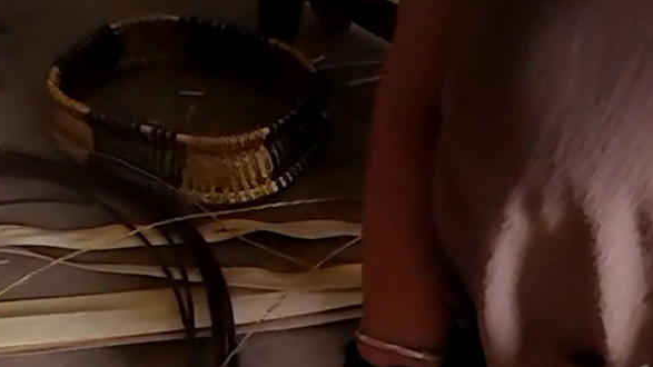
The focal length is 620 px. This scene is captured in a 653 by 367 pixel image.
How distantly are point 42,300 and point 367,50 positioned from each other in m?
0.746

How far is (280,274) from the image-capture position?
2.215 feet

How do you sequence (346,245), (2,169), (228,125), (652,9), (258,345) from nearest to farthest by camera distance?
(652,9), (258,345), (346,245), (2,169), (228,125)

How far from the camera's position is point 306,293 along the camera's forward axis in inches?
25.73

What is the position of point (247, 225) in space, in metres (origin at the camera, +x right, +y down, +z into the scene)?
(-0.095, 0.050, 0.743)

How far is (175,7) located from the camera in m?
1.225

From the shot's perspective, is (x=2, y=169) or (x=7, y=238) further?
(x=2, y=169)

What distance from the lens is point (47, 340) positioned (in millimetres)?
608

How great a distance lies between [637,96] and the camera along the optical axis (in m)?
0.152

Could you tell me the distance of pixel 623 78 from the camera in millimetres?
152

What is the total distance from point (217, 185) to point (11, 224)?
0.255 m

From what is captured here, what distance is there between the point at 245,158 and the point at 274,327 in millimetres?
221

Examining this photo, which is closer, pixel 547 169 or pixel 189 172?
pixel 547 169

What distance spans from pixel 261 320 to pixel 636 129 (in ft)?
1.686

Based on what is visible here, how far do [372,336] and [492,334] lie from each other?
0.123m

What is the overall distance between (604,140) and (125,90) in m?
0.957

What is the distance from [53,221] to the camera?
0.757 metres

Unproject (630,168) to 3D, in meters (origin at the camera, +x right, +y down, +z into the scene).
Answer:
(0.077, -0.004, 0.159)

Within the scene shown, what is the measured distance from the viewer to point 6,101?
0.992 metres

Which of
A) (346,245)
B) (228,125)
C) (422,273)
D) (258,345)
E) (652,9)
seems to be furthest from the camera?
(228,125)

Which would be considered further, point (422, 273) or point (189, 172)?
point (189, 172)

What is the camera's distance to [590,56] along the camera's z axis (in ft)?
0.511

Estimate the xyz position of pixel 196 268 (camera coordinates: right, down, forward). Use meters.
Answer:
(-0.146, 0.095, 0.692)
